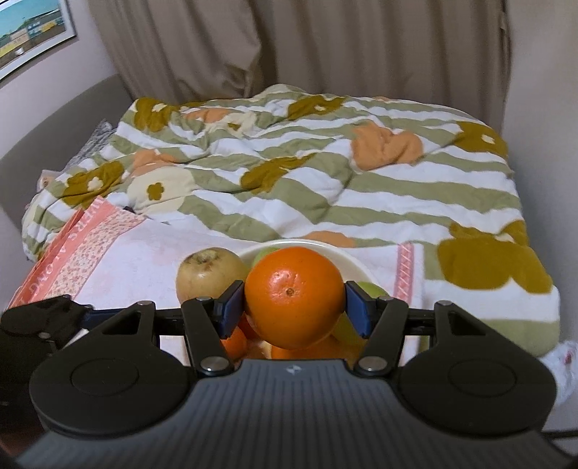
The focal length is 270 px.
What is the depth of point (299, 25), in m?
0.988
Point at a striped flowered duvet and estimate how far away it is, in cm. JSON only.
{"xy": [344, 171], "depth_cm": 68.4}
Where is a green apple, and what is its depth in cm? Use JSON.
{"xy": [344, 331], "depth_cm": 19.3}
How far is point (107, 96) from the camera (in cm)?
125.2
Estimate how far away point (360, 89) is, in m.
1.159
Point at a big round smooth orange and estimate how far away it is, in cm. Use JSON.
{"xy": [293, 289], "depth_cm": 11.9}
